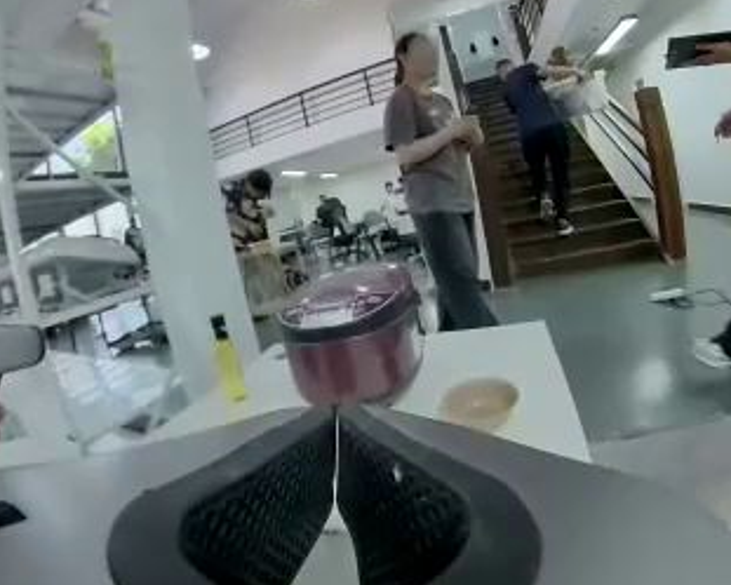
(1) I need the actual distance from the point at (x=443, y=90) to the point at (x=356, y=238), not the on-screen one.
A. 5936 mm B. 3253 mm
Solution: B
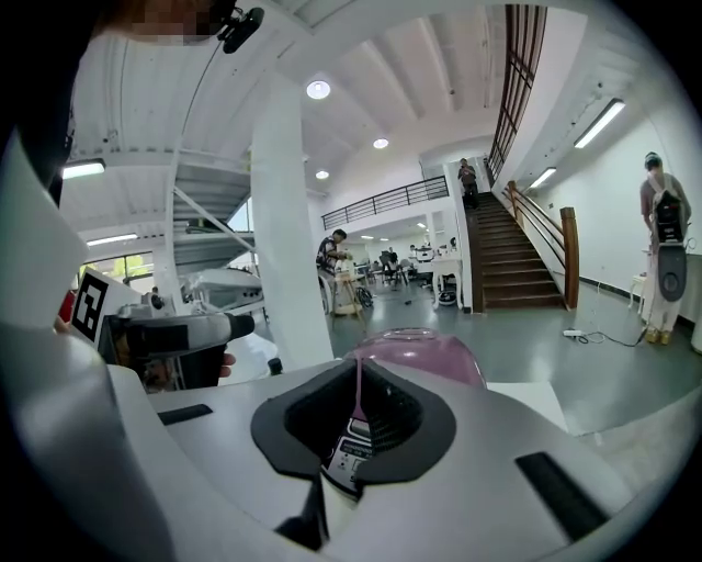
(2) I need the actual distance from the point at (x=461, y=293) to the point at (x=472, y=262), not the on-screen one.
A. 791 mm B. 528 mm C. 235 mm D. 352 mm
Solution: B
